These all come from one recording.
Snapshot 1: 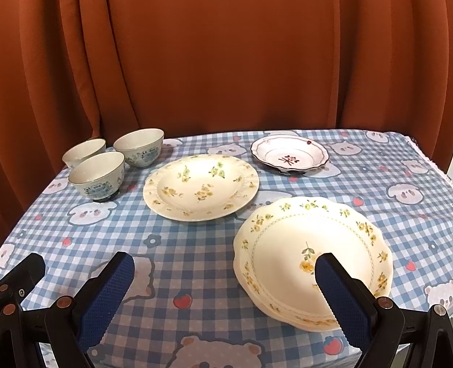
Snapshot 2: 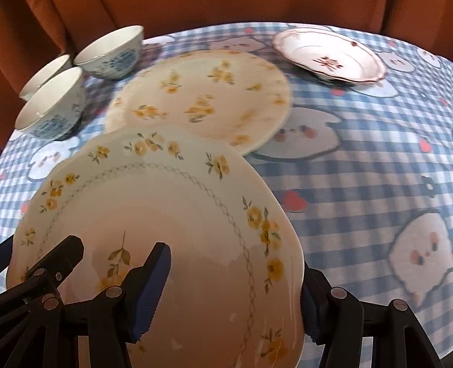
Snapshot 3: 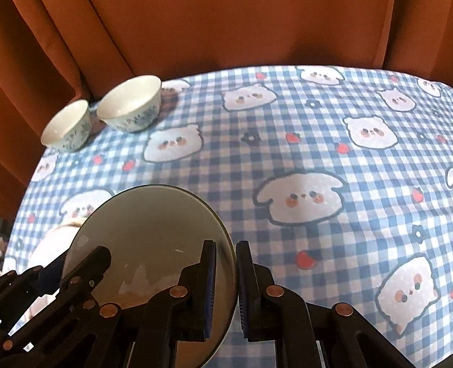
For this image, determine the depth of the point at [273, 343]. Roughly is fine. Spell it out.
Eighteen centimetres.
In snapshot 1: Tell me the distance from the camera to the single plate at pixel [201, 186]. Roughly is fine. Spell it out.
Forty-two centimetres.
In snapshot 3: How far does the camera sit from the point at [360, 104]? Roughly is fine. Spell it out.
Thirty-six centimetres.
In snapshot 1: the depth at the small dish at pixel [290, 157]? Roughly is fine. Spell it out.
Fifty centimetres.
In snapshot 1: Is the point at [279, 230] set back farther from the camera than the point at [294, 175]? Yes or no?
No.
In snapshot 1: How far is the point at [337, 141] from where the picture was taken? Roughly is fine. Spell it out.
Fifty-nine centimetres.
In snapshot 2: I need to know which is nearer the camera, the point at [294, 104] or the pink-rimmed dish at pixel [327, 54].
The point at [294, 104].
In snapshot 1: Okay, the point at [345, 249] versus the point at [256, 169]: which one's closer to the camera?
The point at [345, 249].
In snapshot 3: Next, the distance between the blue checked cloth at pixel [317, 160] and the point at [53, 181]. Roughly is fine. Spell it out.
Forty-eight centimetres.
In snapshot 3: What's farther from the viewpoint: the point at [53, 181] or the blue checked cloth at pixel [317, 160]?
The point at [53, 181].
